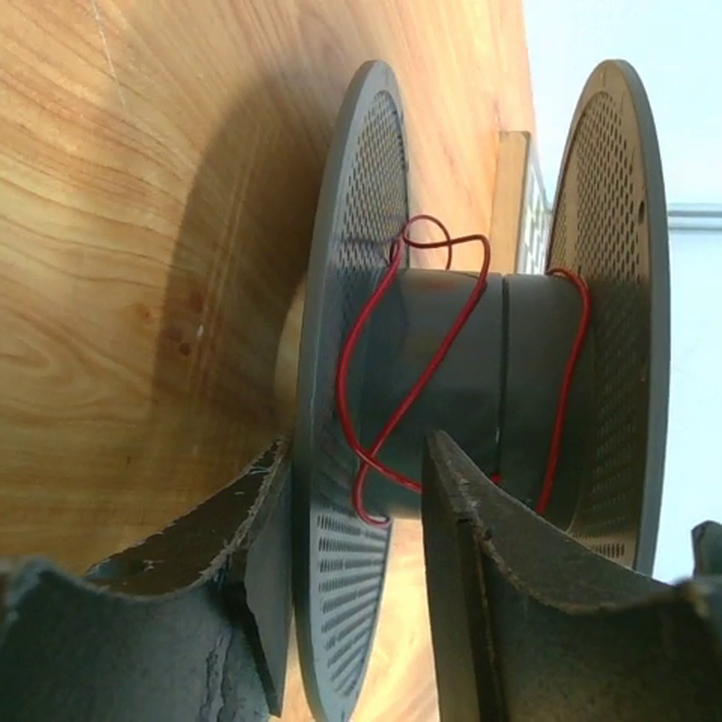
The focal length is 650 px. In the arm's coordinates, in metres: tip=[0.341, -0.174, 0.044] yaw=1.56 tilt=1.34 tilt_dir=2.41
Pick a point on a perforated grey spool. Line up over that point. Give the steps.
Perforated grey spool: pixel (609, 236)
Where the gripper would land: (364, 443)
Error right in the image: about 0.041 m
Error up in the image: about 0.050 m
Image right, in the arm's axes = (cos(yaw), sin(yaw)) = (cos(1.56), sin(1.56)) = (0.011, 1.000)
Image up, in the arm's axes = (-sin(yaw), cos(yaw)) = (-1.000, 0.011)
Move = error right * image right + error up * image up = 0.041 * (0.011, 1.000) + 0.050 * (-1.000, 0.011) = (-0.050, 0.042) m
New position = tip + move = (0.341, -0.174) + (-0.050, 0.042) = (0.291, -0.132) m
Length of the move = sqrt((-0.050)^2 + 0.042^2) = 0.065 m
Lined up to begin with (within 0.02 m)? 0.065 >= 0.02, so no
